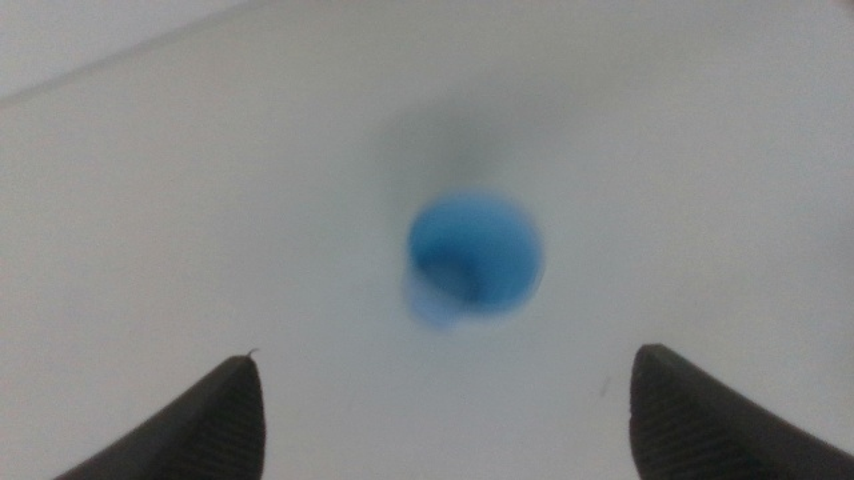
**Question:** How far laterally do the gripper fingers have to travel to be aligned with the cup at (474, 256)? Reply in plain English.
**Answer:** Should be 1.0 in to the right.

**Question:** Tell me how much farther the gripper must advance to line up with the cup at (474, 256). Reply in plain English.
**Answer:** Looks like 9.9 in.

